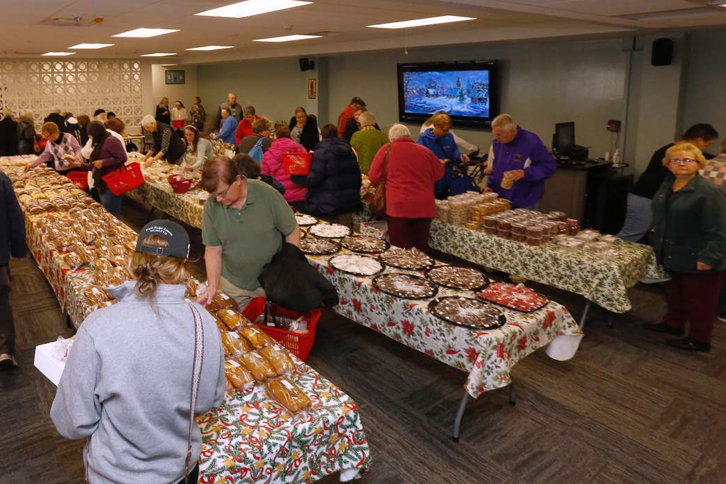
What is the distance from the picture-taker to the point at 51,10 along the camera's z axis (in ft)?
16.1

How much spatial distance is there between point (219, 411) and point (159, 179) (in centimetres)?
501

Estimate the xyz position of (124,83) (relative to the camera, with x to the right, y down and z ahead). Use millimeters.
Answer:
(-5959, -3958, 14522)

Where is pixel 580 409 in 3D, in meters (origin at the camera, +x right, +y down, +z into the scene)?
(1.25, 0.96, 3.32)

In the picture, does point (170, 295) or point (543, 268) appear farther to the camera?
point (543, 268)

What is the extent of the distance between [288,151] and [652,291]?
11.7 ft

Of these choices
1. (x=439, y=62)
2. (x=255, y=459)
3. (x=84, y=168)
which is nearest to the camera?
(x=255, y=459)

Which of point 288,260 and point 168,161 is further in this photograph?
point 168,161

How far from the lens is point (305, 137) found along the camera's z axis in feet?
31.4

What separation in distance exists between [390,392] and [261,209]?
1326 mm

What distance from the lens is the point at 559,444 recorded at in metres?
3.00

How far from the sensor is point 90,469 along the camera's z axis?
1653mm

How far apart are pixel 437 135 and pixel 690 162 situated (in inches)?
101

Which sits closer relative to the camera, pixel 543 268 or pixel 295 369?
pixel 295 369

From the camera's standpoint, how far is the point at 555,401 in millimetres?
3394

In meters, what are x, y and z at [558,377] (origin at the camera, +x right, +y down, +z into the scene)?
(1.24, 0.86, 3.67)

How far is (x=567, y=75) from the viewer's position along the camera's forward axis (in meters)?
7.84

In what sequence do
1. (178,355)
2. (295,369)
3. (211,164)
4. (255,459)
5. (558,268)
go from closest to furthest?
1. (178,355)
2. (255,459)
3. (295,369)
4. (211,164)
5. (558,268)

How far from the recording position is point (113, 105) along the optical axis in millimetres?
14520

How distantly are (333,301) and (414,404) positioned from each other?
0.75 metres

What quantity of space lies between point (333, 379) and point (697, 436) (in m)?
2.04

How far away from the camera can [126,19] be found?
569 centimetres

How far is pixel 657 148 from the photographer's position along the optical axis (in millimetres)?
6913
